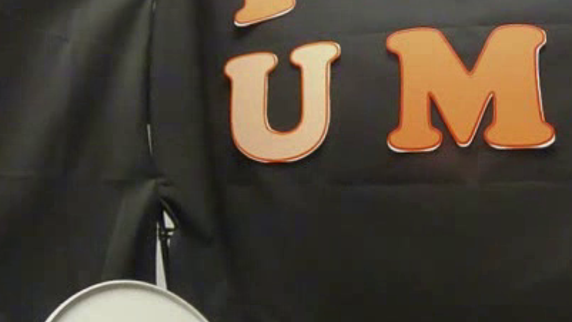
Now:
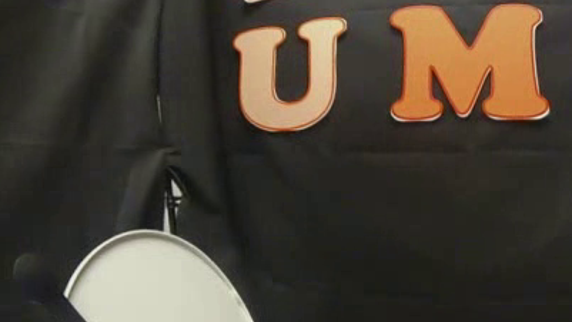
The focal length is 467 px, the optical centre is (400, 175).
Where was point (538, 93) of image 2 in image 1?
[542, 119]
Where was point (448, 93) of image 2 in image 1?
[448, 121]
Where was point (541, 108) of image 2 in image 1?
[546, 136]
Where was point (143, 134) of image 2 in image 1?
[132, 164]
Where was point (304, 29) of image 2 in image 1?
[296, 54]
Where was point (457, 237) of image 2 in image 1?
[458, 272]
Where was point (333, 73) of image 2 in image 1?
[326, 101]
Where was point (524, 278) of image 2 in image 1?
[529, 314]
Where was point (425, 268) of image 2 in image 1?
[425, 305]
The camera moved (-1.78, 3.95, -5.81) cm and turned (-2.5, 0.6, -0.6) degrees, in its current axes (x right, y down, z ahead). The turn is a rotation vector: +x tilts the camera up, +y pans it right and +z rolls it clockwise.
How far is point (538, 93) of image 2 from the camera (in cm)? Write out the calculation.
In image 1: (542, 119)
Lens distortion: too large to triangulate
Depth ≈ 108.3 cm
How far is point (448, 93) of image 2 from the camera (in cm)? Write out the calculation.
In image 1: (448, 121)
Lens distortion: too large to triangulate
Depth ≈ 110.9 cm
